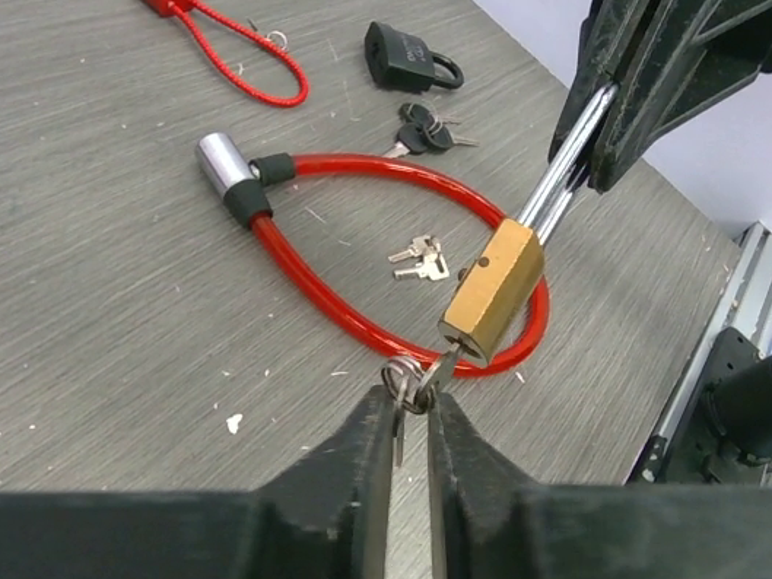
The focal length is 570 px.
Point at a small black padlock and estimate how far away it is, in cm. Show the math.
Pixel: (402, 61)
Opposite edges: (365, 47), (457, 87)
Size in pixels = sqrt((457 - 365)**2 + (87 - 47)**2) = 100 px
Physical size ~ 8.5 cm
Depth = focal length * physical size / size in pixels = 570 * 8.5 / 100 = 48.5 cm
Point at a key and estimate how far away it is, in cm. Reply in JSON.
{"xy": [410, 143], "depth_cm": 44.3}
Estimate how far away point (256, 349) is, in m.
0.309
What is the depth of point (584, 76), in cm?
13.2
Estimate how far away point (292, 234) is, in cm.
35.8
